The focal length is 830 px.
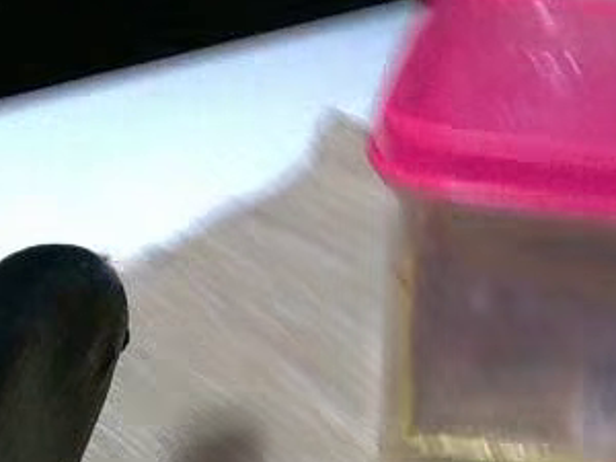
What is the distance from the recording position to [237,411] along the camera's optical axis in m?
0.15

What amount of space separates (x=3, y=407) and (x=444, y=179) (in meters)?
0.06

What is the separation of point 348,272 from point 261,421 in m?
0.05

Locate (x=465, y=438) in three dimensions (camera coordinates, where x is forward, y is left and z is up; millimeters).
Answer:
(143, -27, -36)

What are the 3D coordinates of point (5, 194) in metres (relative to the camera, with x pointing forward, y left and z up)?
(0.224, 0.082, 0.010)

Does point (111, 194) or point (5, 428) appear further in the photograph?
point (111, 194)

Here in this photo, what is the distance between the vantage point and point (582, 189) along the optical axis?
0.10 meters

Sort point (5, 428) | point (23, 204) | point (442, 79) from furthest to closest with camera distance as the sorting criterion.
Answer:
point (23, 204) > point (442, 79) > point (5, 428)

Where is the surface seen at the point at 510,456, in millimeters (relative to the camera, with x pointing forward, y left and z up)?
(140, -34, -38)

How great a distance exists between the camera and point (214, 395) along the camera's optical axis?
15.6 centimetres

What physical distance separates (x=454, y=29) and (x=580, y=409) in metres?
0.07

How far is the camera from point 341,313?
0.18m

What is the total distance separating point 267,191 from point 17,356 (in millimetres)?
155

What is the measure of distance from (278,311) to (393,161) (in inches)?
2.84

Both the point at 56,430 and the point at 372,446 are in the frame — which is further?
the point at 372,446

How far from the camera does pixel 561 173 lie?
0.10m

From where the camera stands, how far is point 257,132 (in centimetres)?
25.9

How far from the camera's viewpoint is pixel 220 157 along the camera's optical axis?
24.3 cm

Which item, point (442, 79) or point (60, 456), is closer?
point (60, 456)

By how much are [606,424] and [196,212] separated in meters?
0.12

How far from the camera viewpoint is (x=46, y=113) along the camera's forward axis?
269 millimetres

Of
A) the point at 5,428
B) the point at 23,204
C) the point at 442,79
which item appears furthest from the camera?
the point at 23,204

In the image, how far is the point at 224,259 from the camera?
196mm
